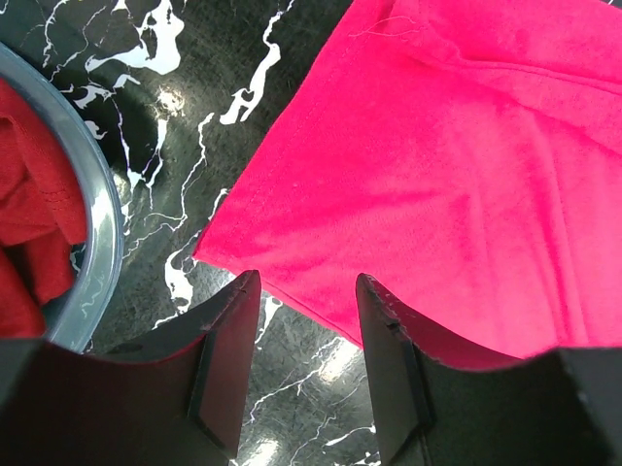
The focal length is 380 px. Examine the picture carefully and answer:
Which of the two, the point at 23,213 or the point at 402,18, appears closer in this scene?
the point at 23,213

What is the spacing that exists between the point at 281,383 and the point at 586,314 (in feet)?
0.794

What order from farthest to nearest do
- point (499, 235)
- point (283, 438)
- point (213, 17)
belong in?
point (283, 438)
point (499, 235)
point (213, 17)

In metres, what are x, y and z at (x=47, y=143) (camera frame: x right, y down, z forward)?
(-0.097, -0.034, 0.138)

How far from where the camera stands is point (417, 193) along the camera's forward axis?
9.57 inches

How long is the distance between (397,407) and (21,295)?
0.216 m

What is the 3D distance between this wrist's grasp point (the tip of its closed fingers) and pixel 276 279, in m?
0.098

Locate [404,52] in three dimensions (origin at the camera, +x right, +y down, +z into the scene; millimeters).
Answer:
(53, -106, 217)

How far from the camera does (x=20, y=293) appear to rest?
205 millimetres

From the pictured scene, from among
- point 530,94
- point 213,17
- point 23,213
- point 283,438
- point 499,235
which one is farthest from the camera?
point 283,438

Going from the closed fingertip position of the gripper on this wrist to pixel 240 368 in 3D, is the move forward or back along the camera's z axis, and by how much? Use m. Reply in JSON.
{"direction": "back", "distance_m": 0.033}

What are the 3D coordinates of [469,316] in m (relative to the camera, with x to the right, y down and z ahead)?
(0.115, 0.059, 0.276)

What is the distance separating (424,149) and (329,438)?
0.750 feet

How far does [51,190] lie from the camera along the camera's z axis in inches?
5.74

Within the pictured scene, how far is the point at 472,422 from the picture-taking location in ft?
0.175

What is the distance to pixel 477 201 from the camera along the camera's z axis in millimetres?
248

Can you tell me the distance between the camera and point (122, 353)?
0.229ft

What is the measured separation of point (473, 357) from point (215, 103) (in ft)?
0.635

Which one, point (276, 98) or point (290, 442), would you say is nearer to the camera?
point (276, 98)

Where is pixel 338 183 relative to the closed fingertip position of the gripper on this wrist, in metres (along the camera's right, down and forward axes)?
(0.018, -0.052, 0.087)

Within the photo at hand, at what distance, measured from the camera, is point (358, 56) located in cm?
21.5

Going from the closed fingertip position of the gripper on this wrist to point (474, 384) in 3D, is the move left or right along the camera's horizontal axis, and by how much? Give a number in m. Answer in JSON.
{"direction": "right", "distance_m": 0.022}

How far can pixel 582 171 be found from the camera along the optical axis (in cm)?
25.6

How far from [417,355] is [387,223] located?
0.583ft

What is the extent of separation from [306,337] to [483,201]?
0.151 m

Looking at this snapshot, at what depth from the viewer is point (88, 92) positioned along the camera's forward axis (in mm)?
204

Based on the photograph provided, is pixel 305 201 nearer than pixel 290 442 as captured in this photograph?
Yes
